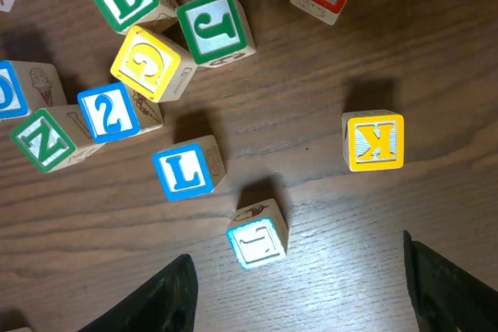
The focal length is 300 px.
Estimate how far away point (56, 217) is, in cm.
21.8
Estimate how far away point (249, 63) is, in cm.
18.5
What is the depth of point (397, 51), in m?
0.18
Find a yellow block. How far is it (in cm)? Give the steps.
Pixel: (146, 63)
Edge pixels: (120, 49), (171, 78)
Apparent size = √((171 - 120)² + (78 - 49)²) = 59 px
Actual size ≈ 3.0 cm
Depth = focal length · actual size / apparent size = 300 · 3.0 / 59 = 15.3 cm
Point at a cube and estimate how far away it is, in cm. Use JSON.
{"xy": [31, 91], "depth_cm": 17.1}
